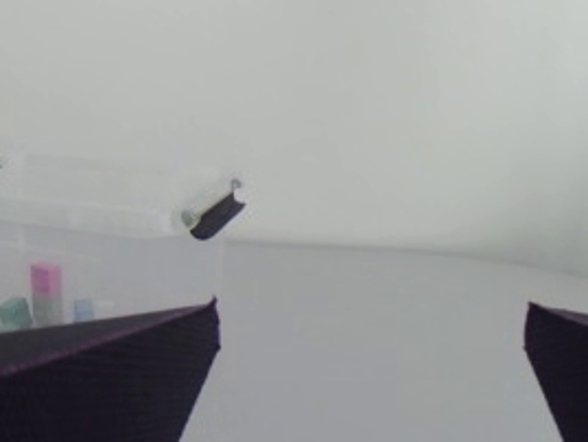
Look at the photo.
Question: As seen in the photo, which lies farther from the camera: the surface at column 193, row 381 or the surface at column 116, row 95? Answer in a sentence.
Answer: It would be the surface at column 116, row 95.

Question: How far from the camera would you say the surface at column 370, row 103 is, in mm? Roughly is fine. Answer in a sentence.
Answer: It's 762 mm away.

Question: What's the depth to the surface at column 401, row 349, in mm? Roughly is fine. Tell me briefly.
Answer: Approximately 487 mm.

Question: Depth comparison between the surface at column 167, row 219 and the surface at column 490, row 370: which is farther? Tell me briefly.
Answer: The surface at column 490, row 370, by depth.

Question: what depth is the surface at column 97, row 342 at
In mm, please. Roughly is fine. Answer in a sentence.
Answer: I'd say 67 mm.

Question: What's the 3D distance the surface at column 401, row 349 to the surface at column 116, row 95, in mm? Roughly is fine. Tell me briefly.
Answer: approx 603 mm

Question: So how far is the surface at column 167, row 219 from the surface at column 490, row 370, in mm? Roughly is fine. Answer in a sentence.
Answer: My estimate is 335 mm.

